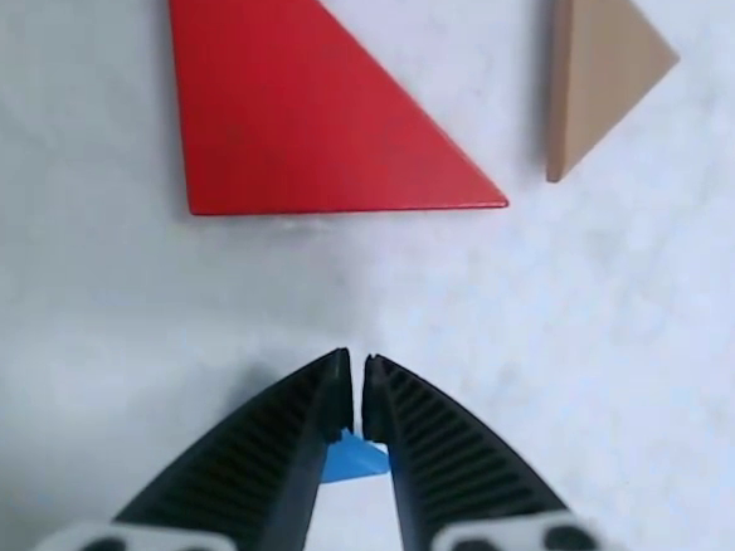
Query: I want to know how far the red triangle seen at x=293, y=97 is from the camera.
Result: Roughly 111 millimetres
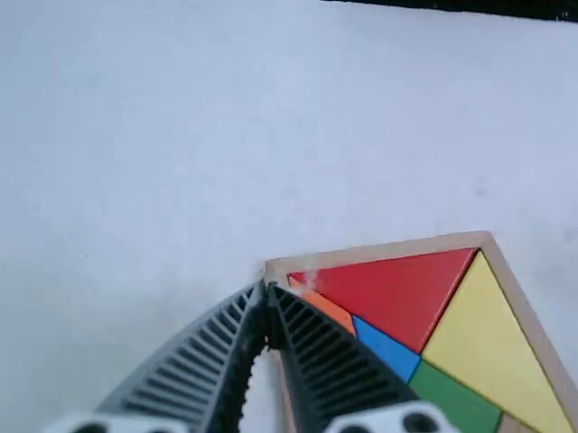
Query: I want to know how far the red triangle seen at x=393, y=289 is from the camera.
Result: Roughly 196 millimetres
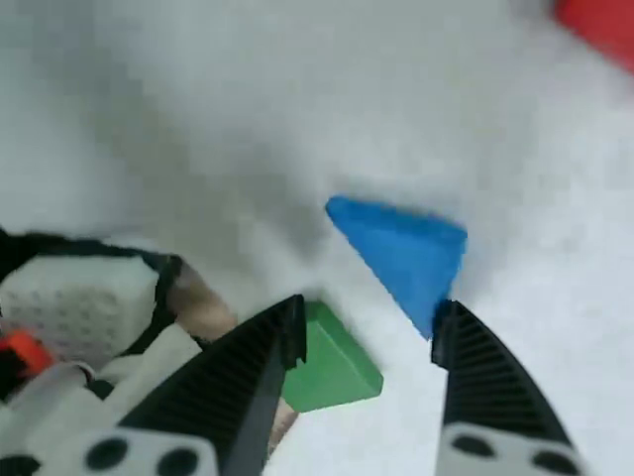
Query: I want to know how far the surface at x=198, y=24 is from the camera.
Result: Roughly 98 millimetres
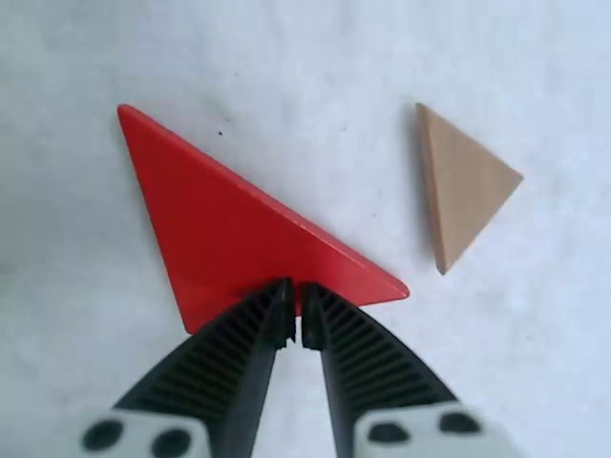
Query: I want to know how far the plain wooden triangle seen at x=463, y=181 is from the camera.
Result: Roughly 111 millimetres
